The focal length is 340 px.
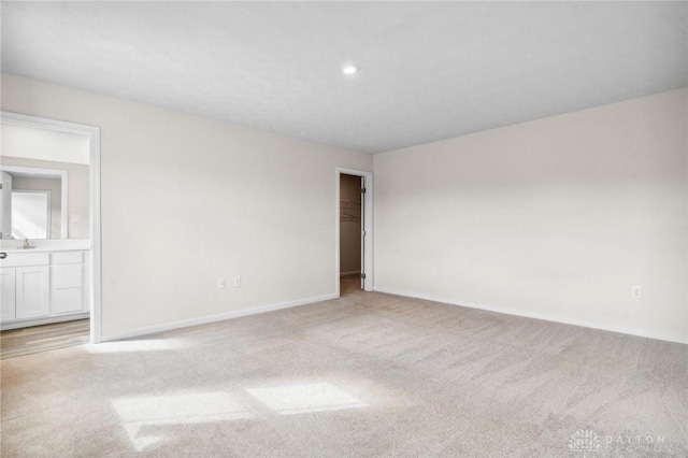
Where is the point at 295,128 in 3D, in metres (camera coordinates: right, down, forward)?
(-0.65, -1.34, 4.46)

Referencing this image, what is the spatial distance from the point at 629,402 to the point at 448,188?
11.1 ft

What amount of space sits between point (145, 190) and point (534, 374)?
4.04 metres

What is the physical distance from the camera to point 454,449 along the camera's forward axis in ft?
5.65

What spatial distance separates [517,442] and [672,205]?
3.09 metres

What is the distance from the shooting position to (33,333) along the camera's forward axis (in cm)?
369

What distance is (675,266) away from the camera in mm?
3291

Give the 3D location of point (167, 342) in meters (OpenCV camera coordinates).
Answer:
(-1.76, 1.13, 3.33)

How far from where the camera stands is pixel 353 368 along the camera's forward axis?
274 centimetres

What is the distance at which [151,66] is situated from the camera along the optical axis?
8.96 ft

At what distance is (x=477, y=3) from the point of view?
6.48ft

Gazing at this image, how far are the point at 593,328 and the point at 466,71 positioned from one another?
3132mm

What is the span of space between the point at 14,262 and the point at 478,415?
5.03 m

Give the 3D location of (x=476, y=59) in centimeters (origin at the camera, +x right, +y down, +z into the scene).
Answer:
(104, -133, 264)

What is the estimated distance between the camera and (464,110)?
379 cm

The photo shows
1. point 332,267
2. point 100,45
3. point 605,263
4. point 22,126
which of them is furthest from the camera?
point 332,267

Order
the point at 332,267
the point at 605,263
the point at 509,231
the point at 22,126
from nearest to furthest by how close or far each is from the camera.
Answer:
the point at 22,126
the point at 605,263
the point at 509,231
the point at 332,267

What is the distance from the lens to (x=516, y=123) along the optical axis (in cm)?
429

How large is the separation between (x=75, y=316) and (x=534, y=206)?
598cm

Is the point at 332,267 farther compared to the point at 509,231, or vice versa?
the point at 332,267

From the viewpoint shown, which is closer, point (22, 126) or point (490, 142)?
point (22, 126)

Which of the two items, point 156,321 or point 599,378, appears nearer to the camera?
point 599,378

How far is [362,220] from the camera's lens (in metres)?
6.12
